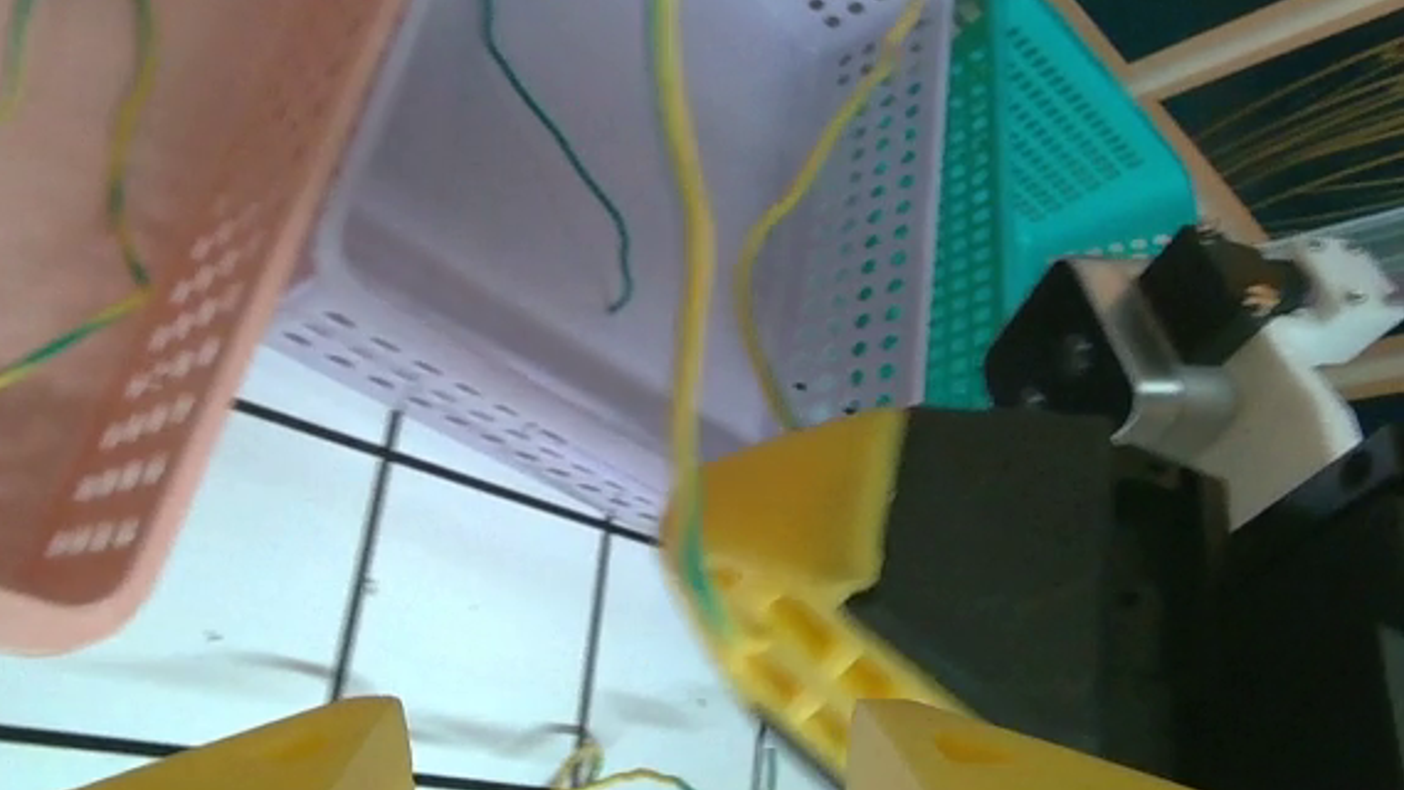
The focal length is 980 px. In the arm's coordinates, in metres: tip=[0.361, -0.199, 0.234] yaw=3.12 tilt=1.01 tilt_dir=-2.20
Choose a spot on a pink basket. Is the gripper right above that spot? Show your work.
Pink basket: pixel (203, 309)
Spot straight below the gripper: (41, 709)
Gap right in the image ≈ 0.009 m
Gap up in the image ≈ 0.097 m
Image right, in the arm's axes = (cos(yaw), sin(yaw)) = (cos(3.12), sin(3.12)) = (-1.000, 0.022)
Image up, in the arm's axes = (-sin(yaw), cos(yaw)) = (-0.022, -1.000)
Move = gap right × image right + gap up × image up = 0.009 × (-1.000, 0.022) + 0.097 × (-0.022, -1.000) = (-0.011, -0.097) m
New position = tip + move = (0.361, -0.199) + (-0.011, -0.097) = (0.350, -0.296) m
Distance to move = √((-0.011)² + (-0.097)²) = 0.098 m
Lined up (within 0.02 m)? 0.098 ≥ 0.02, so no
